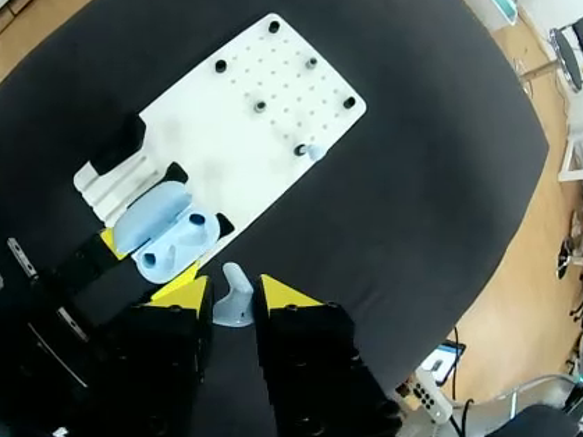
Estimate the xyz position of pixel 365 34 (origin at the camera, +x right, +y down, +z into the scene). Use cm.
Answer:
(10.4, -22.8, 31.5)

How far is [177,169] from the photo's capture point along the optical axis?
0.234m

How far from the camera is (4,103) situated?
21.0 cm

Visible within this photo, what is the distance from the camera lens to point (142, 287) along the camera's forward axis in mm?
272

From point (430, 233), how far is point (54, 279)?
1.266 ft

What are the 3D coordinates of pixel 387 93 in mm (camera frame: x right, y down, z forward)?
(123, -146, 325)

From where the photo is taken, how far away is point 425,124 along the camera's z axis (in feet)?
1.118

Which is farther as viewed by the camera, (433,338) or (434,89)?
(433,338)

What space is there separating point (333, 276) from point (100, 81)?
337 millimetres

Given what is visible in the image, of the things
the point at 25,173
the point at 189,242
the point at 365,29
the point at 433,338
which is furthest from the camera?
the point at 433,338

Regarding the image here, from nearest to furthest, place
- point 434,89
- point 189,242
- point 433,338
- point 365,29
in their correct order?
point 189,242
point 365,29
point 434,89
point 433,338

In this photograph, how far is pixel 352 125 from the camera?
12.42 inches

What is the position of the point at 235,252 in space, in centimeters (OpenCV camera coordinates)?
(-5.5, 3.5, 29.3)

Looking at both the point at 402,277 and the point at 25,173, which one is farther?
the point at 402,277

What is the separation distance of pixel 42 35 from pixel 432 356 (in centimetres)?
203.4

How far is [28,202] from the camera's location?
0.233 metres

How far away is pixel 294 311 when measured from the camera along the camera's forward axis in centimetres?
9.3

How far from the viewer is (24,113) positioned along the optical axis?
22.1cm

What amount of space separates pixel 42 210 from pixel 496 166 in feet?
2.037

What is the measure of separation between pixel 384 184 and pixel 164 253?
262 millimetres

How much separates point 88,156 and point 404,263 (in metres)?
0.382

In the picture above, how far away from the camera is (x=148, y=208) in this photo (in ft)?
0.418

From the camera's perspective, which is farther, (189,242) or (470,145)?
(470,145)
